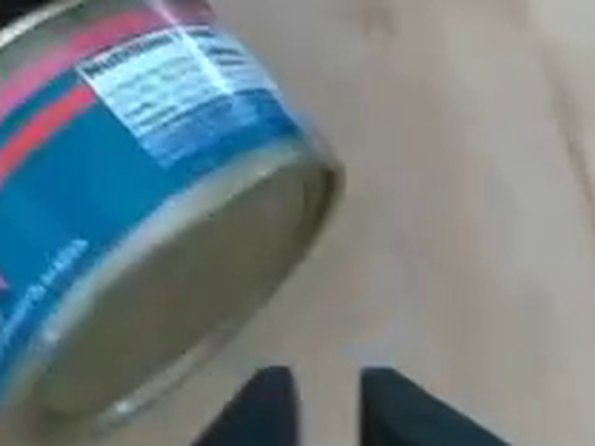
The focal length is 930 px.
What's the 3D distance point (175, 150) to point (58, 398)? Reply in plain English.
The 3D distance between point (175, 150) and point (58, 398) comes to 2.4 inches.
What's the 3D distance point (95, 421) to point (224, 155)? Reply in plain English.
The 3D distance between point (95, 421) and point (224, 155) comes to 2.8 inches.
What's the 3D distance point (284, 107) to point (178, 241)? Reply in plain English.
The 3D distance between point (284, 107) and point (178, 241) comes to 1.4 inches.
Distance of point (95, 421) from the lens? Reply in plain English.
The range from the camera to point (95, 421) is 7.6 inches.
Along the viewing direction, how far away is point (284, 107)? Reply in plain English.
The camera is separated from point (284, 107) by 6.8 inches.
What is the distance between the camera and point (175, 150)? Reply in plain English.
Point (175, 150) has a depth from the camera of 6.0 inches.
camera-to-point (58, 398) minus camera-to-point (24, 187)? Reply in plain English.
Seen from the camera, point (58, 398) lies further off than point (24, 187) by about 1.2 inches.
